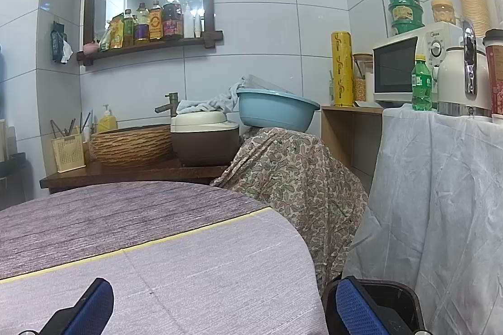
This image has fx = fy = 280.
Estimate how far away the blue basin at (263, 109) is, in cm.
109.0
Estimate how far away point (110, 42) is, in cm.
113.9
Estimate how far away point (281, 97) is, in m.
0.95
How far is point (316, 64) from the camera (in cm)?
125.2
